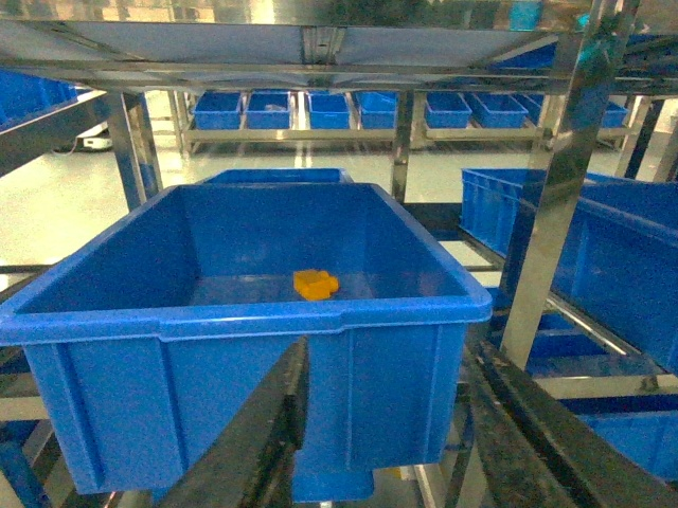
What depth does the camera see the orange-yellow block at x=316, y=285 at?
67.7 centimetres
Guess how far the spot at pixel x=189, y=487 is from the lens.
6.1 centimetres
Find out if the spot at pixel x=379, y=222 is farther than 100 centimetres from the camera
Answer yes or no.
No
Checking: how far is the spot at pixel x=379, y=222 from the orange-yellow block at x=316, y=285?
14.0 centimetres
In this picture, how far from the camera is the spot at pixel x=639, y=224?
53.3 centimetres
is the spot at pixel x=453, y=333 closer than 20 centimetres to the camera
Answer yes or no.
No
